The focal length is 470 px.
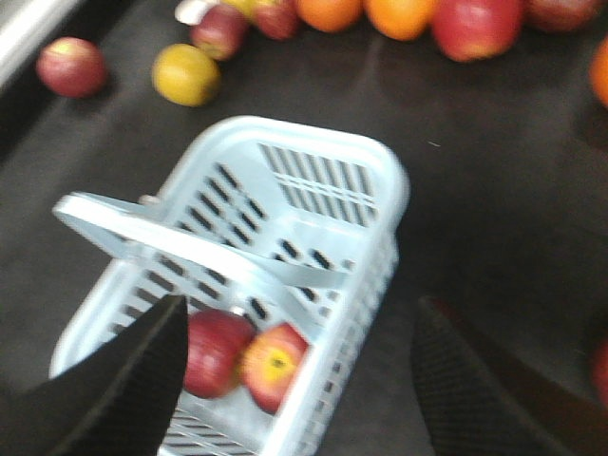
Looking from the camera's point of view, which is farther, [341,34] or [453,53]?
[341,34]

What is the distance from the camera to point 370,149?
37.5 centimetres

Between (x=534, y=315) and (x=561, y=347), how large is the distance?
0.105ft

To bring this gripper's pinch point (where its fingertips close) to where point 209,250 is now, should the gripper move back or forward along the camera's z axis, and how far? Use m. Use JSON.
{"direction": "forward", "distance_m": 0.129}

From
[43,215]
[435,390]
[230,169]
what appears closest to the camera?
[435,390]

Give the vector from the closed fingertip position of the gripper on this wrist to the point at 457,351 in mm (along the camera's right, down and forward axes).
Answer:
(29, -3, -28)

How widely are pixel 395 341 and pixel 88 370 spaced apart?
1.274 ft

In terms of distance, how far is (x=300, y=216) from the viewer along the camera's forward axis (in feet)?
1.690

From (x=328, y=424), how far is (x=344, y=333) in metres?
0.149

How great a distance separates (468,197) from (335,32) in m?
0.323

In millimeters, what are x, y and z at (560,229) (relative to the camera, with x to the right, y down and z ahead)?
(239, 16, 451)

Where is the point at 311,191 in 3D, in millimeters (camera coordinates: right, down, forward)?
(3, -22, 475)

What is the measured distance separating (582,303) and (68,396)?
43.8 cm

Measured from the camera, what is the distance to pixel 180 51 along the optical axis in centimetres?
62.0

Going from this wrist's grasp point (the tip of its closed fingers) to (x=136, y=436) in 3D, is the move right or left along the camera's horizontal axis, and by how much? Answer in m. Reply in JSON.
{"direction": "left", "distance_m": 0.031}

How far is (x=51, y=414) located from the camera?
6.7cm

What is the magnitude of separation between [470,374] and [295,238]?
0.429 meters

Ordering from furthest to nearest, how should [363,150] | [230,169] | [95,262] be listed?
[95,262] > [230,169] > [363,150]

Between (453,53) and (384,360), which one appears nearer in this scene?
(384,360)

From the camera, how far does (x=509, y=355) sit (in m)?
0.090

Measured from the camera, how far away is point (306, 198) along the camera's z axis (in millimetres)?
488

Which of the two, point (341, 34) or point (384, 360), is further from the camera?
point (341, 34)

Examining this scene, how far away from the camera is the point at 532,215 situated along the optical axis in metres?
0.468

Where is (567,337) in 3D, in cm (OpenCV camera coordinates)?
(21.7, 10.5, 40.0)

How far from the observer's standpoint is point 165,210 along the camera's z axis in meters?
0.387

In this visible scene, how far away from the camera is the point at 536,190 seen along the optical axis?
480 mm

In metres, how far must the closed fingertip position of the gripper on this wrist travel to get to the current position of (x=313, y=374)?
0.182
